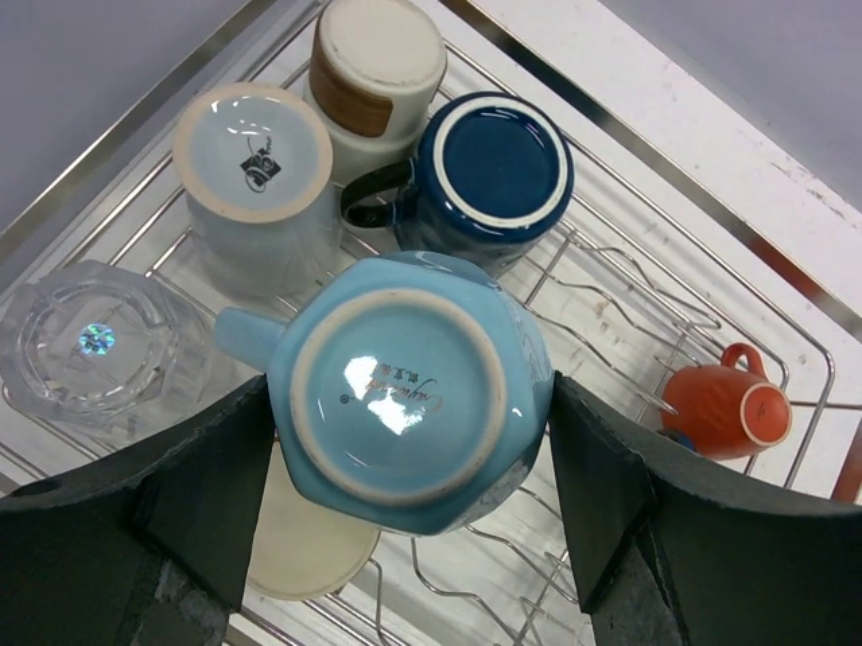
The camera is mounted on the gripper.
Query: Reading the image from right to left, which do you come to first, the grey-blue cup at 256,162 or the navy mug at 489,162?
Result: The navy mug
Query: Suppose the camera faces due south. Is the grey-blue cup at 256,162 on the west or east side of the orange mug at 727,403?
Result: East
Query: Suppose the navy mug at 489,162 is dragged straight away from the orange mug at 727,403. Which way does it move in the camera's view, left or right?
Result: Left
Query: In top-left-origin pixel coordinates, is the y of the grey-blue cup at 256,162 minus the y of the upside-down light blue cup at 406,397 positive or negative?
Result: Negative
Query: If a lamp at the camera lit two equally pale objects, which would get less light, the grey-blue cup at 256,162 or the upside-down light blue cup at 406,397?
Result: The grey-blue cup
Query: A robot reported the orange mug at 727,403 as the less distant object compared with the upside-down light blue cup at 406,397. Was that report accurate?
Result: No
